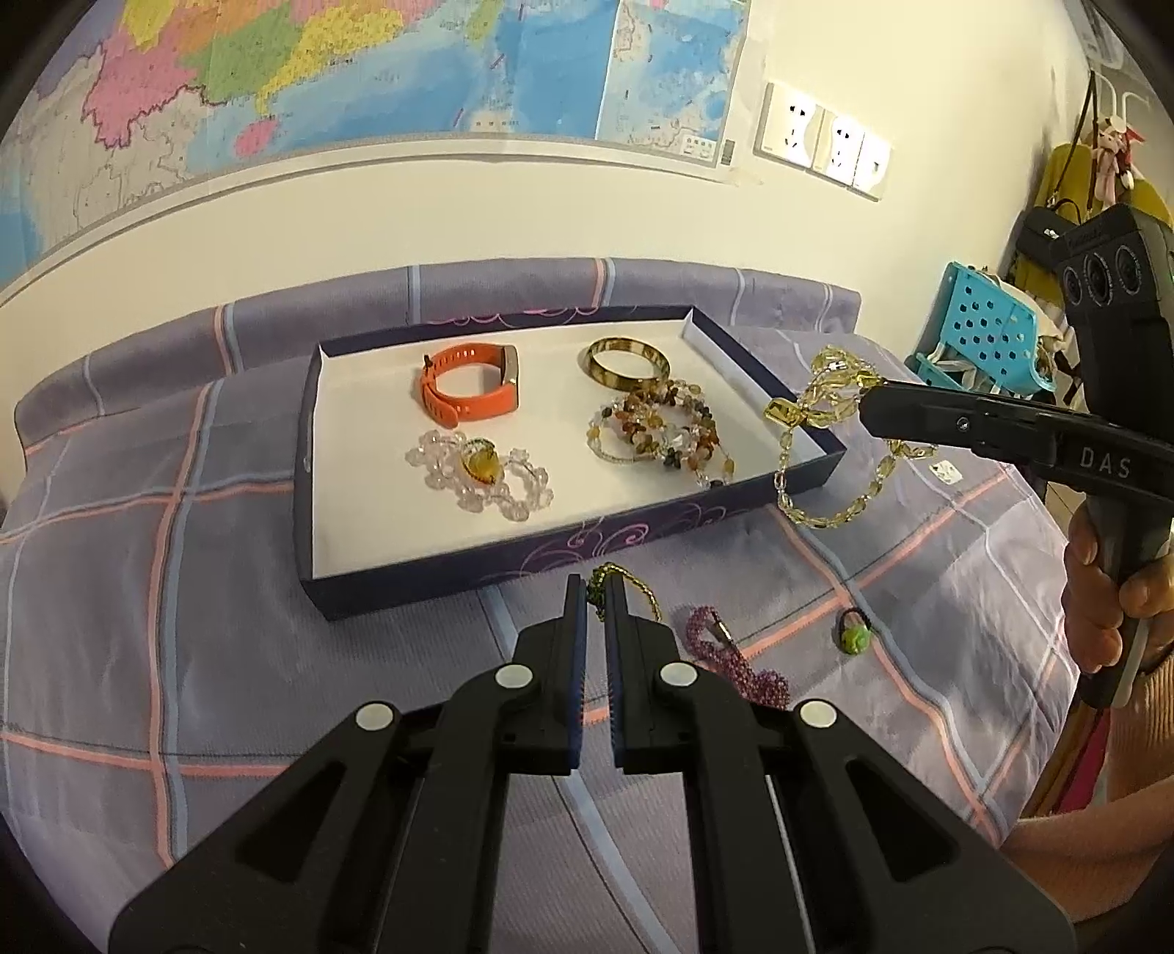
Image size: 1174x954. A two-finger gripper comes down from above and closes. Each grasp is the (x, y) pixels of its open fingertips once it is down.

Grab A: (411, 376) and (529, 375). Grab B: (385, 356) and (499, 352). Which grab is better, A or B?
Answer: A

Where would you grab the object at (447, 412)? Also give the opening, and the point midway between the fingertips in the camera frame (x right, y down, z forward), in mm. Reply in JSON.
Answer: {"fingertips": [[406, 388], [533, 383]], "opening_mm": 82, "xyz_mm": [-75, -55, 272]}

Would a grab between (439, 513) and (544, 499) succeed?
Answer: No

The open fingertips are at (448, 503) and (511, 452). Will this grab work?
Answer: Yes

